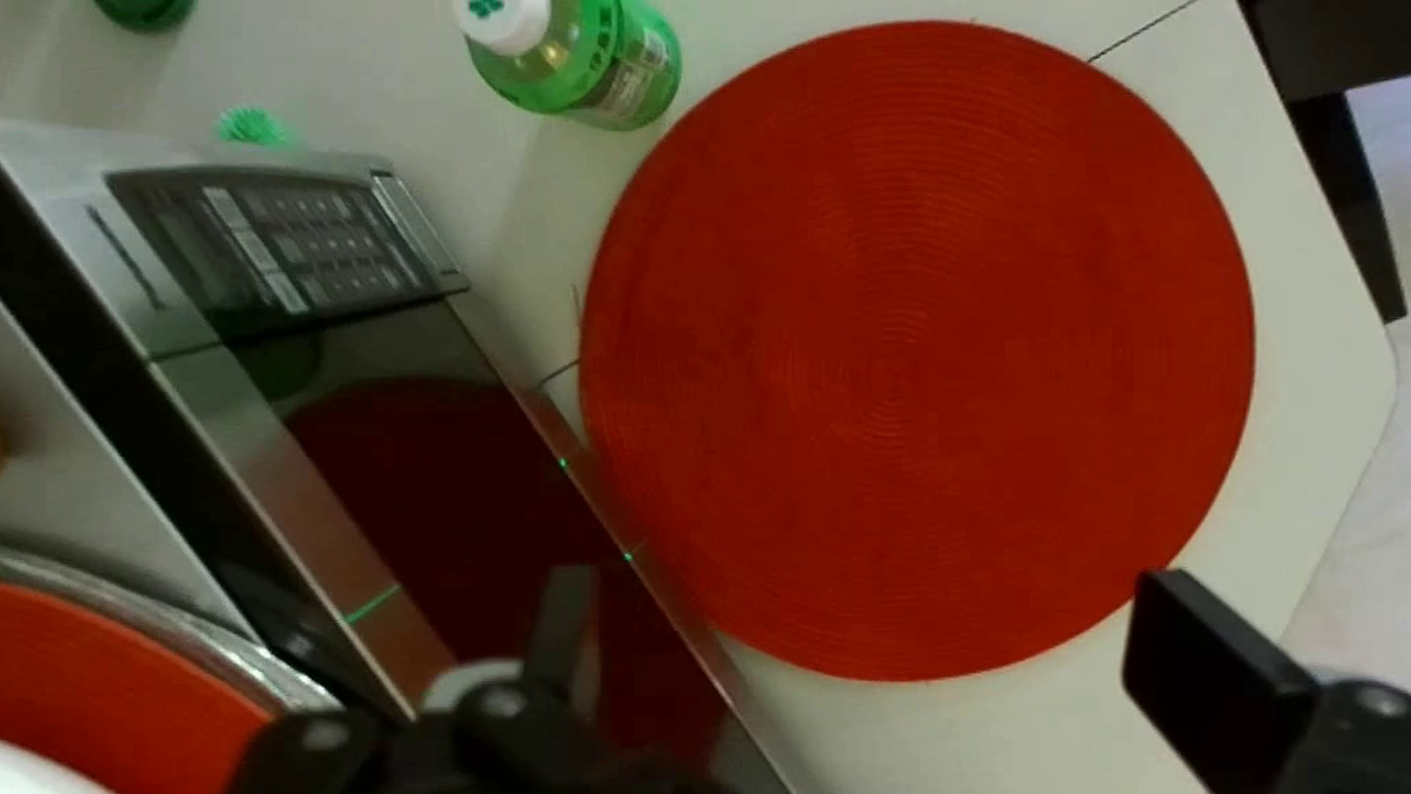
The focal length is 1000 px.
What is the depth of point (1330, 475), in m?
0.538
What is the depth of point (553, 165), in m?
0.566
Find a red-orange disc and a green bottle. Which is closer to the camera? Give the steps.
Red-orange disc: at (922, 351), depth: about 55.8 cm
Green bottle: at (577, 59), depth: about 38.9 cm
Compare the depths: 38.9 < 55.8
Closer to the camera: green bottle
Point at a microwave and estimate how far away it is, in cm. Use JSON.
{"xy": [299, 460], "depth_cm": 35.1}
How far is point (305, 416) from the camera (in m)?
0.368
